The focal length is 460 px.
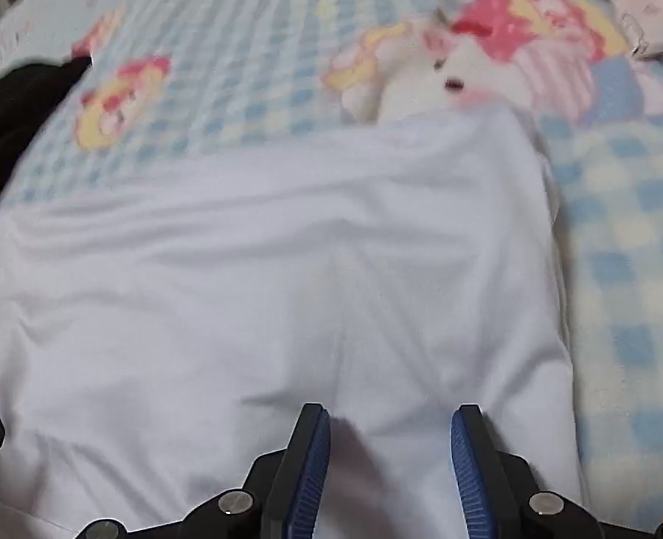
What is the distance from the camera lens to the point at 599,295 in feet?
0.425

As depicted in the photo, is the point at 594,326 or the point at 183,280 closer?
the point at 594,326

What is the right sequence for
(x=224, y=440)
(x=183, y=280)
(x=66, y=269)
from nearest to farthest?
(x=224, y=440), (x=183, y=280), (x=66, y=269)

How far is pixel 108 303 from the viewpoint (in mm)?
217

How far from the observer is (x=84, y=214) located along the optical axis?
277mm

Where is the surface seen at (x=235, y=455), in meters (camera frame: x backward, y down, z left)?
(-0.142, 0.062, 0.034)

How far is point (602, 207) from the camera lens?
5.84 inches

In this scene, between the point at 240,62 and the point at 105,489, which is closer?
the point at 105,489

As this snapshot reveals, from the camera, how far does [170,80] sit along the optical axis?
0.347 metres

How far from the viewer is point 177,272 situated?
8.29 inches

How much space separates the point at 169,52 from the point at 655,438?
18.01 inches

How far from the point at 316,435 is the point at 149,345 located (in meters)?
0.112

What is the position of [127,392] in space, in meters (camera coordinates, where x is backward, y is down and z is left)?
(-0.175, 0.050, 0.088)

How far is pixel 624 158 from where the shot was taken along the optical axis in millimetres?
159

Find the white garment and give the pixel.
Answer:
(257, 279)

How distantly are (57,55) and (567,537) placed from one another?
882 mm

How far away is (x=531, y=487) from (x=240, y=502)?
2.30 inches

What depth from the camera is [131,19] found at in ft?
1.675
